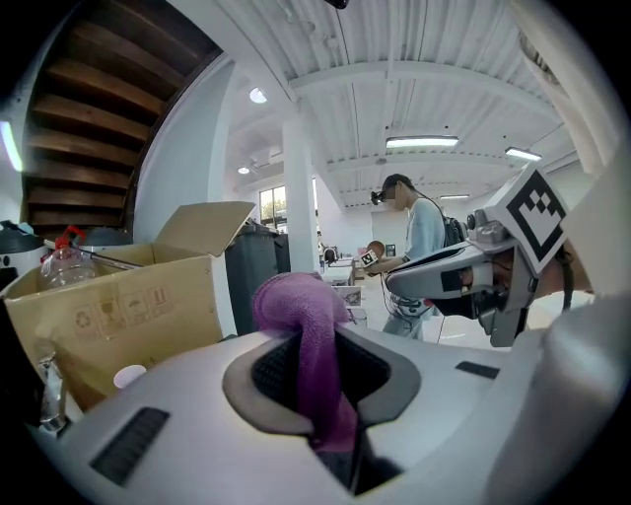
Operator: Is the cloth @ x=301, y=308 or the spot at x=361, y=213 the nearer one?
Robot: The cloth @ x=301, y=308, it seems.
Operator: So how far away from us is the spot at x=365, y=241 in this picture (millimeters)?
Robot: Looks like 4151 mm.
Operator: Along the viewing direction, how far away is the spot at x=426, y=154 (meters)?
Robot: That's 2.300 m.
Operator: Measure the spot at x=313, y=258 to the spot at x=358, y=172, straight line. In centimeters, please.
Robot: Best guess: 285.9 cm.
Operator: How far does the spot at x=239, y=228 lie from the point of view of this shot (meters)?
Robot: That's 0.465 m.
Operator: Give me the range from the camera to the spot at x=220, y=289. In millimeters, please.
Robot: Estimated at 649 mm.
